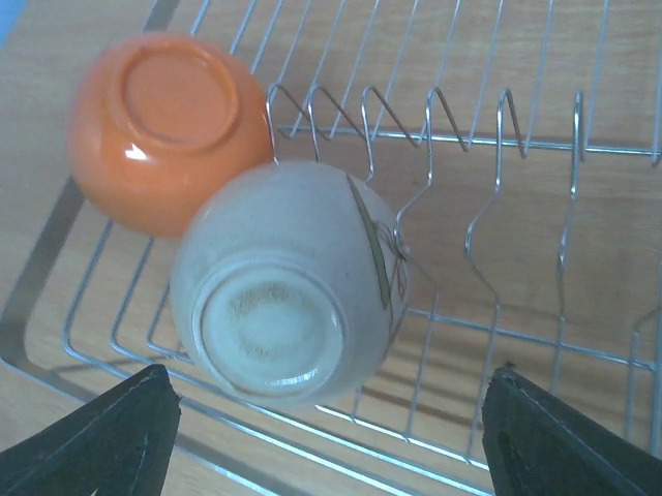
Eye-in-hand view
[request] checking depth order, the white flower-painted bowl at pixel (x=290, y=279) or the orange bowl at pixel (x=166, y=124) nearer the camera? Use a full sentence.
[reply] Between the white flower-painted bowl at pixel (x=290, y=279) and the orange bowl at pixel (x=166, y=124), the one that comes first in depth is the white flower-painted bowl.
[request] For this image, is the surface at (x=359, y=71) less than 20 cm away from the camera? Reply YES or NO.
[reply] NO
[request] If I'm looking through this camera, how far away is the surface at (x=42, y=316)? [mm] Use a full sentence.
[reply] Seen from the camera, the surface at (x=42, y=316) lies at a depth of 346 mm.
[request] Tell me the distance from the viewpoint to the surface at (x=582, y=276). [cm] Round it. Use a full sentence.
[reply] Measured from the camera, the surface at (x=582, y=276) is 22 cm away.
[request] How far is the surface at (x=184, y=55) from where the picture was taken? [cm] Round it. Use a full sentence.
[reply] Looking through the camera, the surface at (x=184, y=55) is about 20 cm away.
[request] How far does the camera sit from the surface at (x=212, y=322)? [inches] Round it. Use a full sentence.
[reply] The surface at (x=212, y=322) lies at roughly 6 in from the camera.
